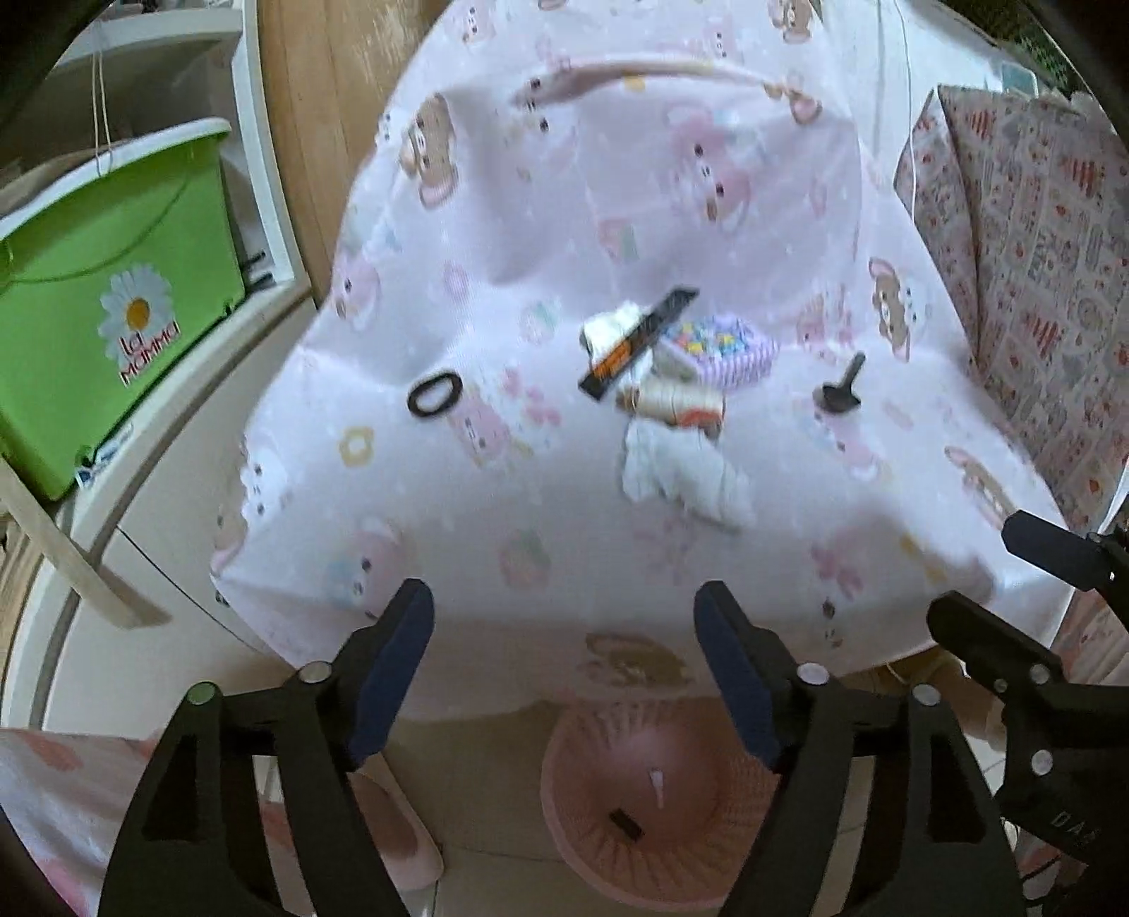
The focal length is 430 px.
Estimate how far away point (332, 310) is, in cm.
24.0
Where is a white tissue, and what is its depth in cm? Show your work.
Location: (676, 463)
Endpoints: (682, 503), (702, 431)
Size in pixels = sqrt((702 - 682)^2 + (503 - 431)^2) = 75 px
True size: about 3.6 cm
Depth = focal length * true size / size in pixels = 430 * 3.6 / 75 = 20.6 cm
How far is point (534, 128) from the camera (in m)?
0.21
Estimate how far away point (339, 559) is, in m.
0.19
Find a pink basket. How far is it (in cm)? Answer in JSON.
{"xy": [656, 800], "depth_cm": 41.1}
